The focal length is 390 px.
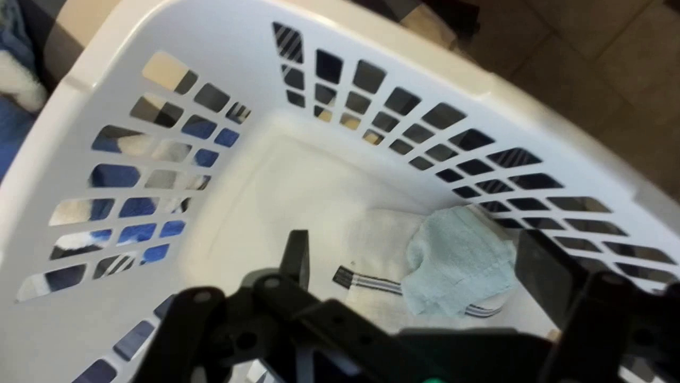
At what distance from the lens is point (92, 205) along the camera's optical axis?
347mm

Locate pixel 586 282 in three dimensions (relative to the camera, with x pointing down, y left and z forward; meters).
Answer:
(0.027, -0.075, 0.120)

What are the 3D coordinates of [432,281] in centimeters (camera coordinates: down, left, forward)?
(10.5, -10.9, 46.9)

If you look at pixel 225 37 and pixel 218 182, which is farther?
pixel 218 182

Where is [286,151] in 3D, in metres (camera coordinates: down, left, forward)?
(-0.055, 0.073, 0.510)

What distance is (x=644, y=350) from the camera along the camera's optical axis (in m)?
0.114

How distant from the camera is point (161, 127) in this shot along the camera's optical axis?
350mm

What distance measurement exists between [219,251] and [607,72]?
3.974 feet

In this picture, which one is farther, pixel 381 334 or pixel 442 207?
pixel 442 207

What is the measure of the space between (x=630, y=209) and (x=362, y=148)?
0.949ft

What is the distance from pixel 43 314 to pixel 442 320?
1.413 feet

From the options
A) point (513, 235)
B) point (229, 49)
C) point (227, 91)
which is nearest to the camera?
point (229, 49)

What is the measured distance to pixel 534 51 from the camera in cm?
115.1

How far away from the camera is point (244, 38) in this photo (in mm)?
313

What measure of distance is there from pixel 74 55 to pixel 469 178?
49.9cm

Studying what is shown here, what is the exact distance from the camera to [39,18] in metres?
0.480

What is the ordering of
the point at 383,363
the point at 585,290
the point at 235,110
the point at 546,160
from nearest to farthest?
the point at 383,363 → the point at 585,290 → the point at 546,160 → the point at 235,110

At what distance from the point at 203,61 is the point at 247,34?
48 millimetres

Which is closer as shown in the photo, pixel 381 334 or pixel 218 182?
pixel 381 334

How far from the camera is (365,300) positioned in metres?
0.519

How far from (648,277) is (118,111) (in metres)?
0.466

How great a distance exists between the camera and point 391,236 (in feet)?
1.661

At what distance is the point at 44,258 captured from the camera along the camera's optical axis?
31.4cm
